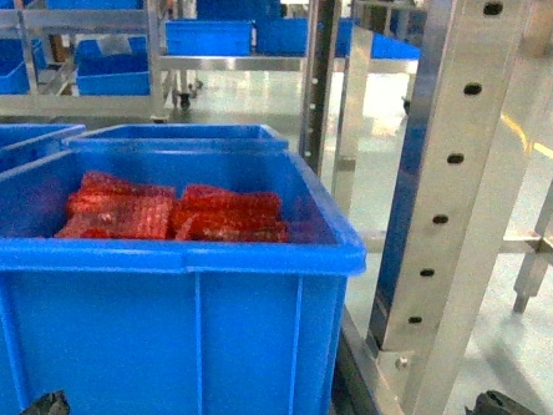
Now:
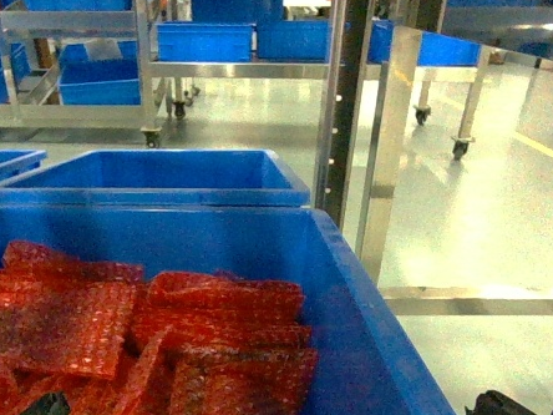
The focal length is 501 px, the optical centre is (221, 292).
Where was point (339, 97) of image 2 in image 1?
[315, 81]
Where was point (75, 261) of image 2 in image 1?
[129, 184]
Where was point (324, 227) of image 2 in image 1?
[297, 163]
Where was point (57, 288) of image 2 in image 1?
[120, 199]
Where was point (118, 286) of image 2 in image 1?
[160, 197]
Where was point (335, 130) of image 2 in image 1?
[313, 104]
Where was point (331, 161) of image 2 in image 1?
[310, 128]
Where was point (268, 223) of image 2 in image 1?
[259, 161]
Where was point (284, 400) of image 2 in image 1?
hidden
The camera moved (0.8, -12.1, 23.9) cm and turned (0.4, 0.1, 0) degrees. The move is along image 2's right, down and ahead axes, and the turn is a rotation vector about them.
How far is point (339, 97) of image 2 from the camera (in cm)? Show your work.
Same point in image 1: (315, 81)
Lens distortion: small
Without the rotation = (315, 81) rotated by (-0.4, -0.1, 0) degrees = (314, 85)
Shift in x = 314 − 339 = -25 px
Pixels from centre = 314 − 221 = 93 px
Depth = (focal length × move right − pixels from centre × move ahead) ÷ shift = (501 × 0.8 − 93 × 23.9) ÷ (-25) = (400.8 − 2222.7) ÷ (-25) = -1821.9 ÷ (-25) = 72.9 cm
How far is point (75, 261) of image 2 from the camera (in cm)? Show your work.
Same point in image 1: (129, 184)
Lens distortion: small
Without the rotation = (129, 184) rotated by (-0.4, -0.1, 0) degrees = (128, 188)
Shift in y = 188 − 261 = -73 px
Pixels from centre = 188 − 292 = -104 px
Depth = (focal length × move down − pixels from centre × move ahead) ÷ shift = (501 × (-12.1) − (-104) × 23.9) ÷ (-73) = (-6062.1 − (-2485.6)) ÷ (-73) = -3576.5 ÷ (-73) = 49.0 cm
